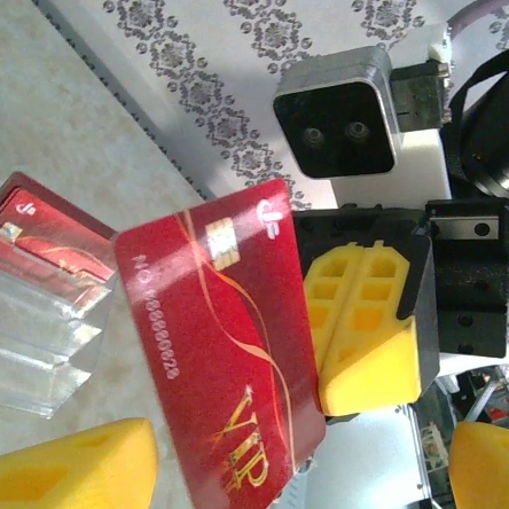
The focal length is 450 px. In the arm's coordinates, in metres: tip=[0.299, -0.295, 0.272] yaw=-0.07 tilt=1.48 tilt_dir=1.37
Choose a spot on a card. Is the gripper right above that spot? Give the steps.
Card: at (227, 367)
Spot straight below the gripper: (205, 483)
Error right in the picture ≈ -0.013 m (measured parallel to the ground, though from here the point appears right of the landing spot)
Error up in the picture ≈ 0.018 m
Picture right, in the arm's axes = (cos(yaw), sin(yaw)) = (cos(-0.07), sin(-0.07)) = (0.998, -0.070)
Picture up, in the arm's axes = (-sin(yaw), cos(yaw)) = (0.070, 0.998)
Move = error right × picture right + error up × picture up = -0.013 × (0.998, -0.070) + 0.018 × (0.070, 0.998) = (-0.012, 0.019) m
New position = tip + move = (0.299, -0.295) + (-0.012, 0.019) = (0.287, -0.276) m
Distance to move = √((-0.012)² + 0.019²) = 0.022 m
Lined up (within 0.02 m)? 0.022 ≥ 0.02, so no
